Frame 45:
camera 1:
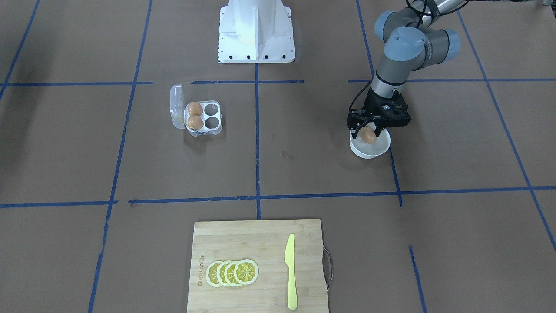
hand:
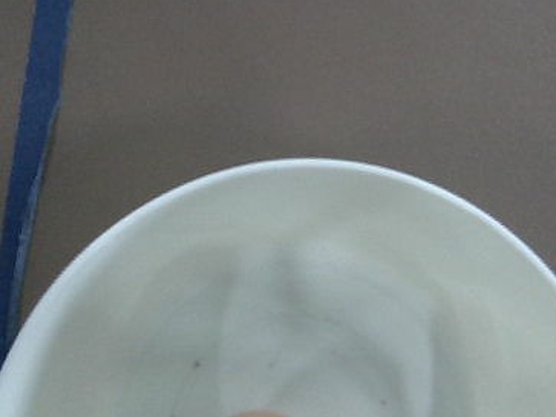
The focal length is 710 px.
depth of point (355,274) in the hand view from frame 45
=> 17.4 cm
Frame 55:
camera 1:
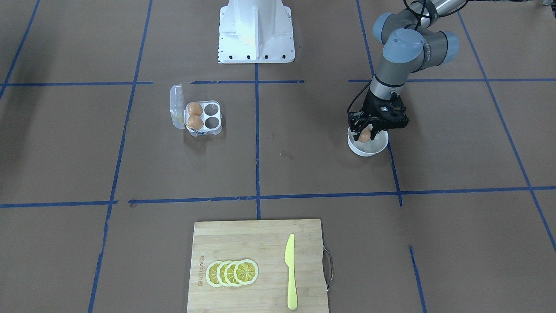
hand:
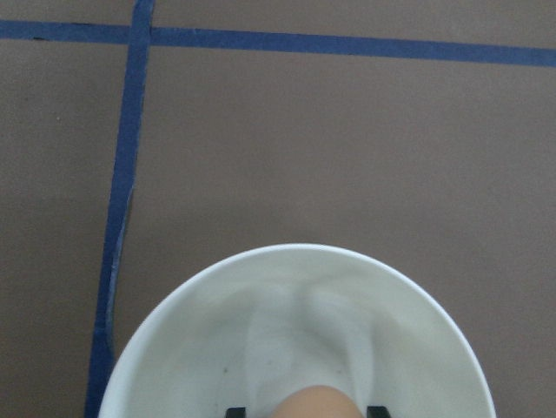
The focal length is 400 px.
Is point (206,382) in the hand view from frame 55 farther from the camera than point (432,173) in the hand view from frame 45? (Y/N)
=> N
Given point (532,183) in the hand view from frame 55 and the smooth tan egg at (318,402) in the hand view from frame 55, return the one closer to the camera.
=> the smooth tan egg at (318,402) in the hand view from frame 55
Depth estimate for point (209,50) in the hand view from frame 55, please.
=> 19.4 cm
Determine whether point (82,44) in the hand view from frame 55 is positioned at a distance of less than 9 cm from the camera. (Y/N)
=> N
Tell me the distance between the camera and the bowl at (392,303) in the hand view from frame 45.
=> 17.5 cm
